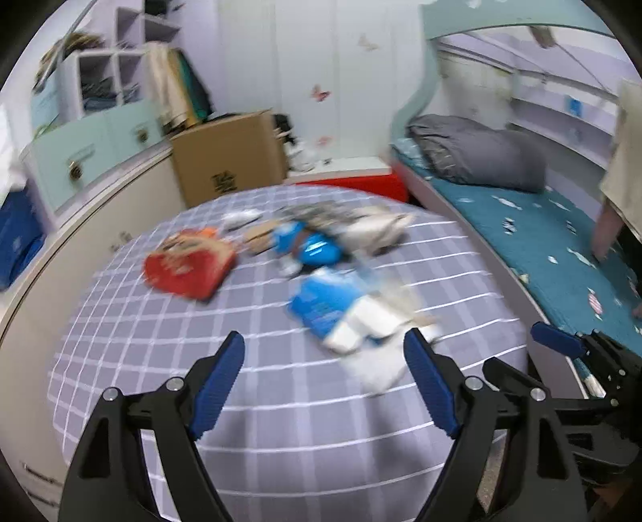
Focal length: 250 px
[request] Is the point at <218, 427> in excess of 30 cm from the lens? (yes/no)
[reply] No
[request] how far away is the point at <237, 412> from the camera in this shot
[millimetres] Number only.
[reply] 152
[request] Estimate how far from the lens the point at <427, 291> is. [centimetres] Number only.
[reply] 22.8
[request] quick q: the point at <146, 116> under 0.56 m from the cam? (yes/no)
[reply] No
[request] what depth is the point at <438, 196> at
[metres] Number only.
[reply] 1.103
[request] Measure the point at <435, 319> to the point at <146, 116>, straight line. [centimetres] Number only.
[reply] 126.8
